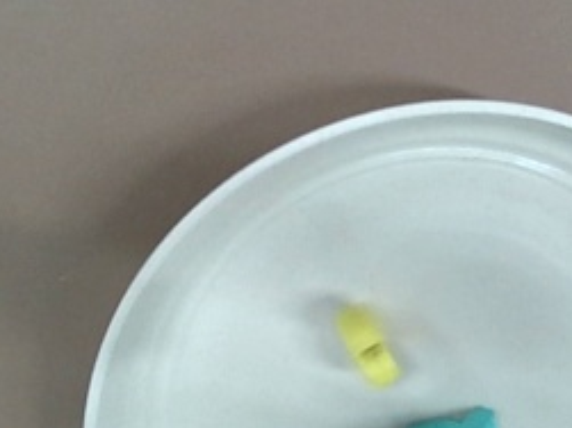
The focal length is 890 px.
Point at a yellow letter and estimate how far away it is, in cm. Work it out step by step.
Location: (368, 342)
Edge pixels: (346, 303), (388, 386)
Span in the image = √((388 - 346)² + (386 - 303)²) = 93 px
Real span ≈ 2.8 cm
Depth = focal length · real span / span in the image = 890 · 2.8 / 93 = 26.8 cm
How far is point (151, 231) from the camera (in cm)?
24.7
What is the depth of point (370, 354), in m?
0.258
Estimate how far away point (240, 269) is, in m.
0.246
